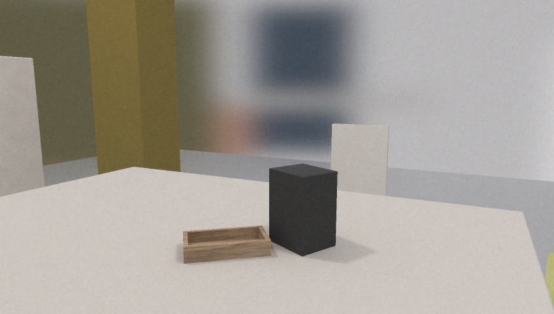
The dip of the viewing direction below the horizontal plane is 10 deg.
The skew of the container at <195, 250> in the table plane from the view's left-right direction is 13 deg.
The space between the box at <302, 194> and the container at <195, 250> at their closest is 0.8 centimeters.
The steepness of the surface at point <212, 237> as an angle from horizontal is 89 deg.
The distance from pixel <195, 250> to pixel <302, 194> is 12.9 centimeters.
